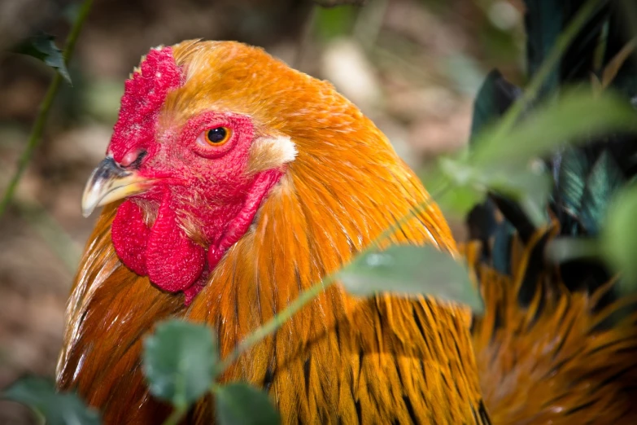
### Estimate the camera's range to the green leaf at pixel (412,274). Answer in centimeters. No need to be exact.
28 centimetres

